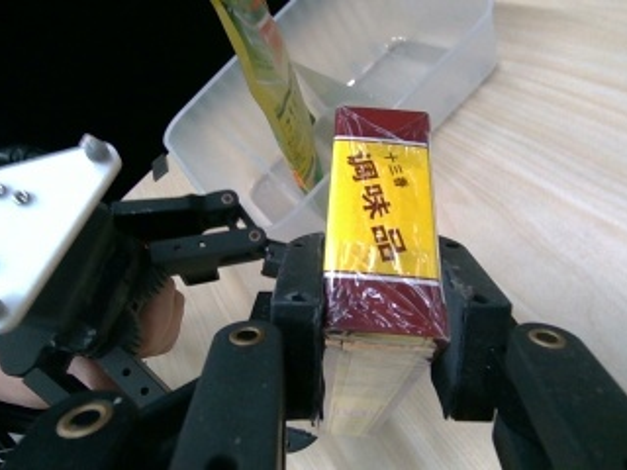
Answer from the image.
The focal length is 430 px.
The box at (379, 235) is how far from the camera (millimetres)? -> Approximately 84 millimetres
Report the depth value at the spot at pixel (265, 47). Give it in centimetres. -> Approximately 24.5 centimetres
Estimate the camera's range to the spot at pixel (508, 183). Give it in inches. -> Approximately 10.1 inches
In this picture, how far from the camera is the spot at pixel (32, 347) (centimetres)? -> Approximately 15.9 centimetres
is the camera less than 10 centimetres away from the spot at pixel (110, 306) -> No
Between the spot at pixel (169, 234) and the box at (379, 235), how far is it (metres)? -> Approximately 0.138 metres
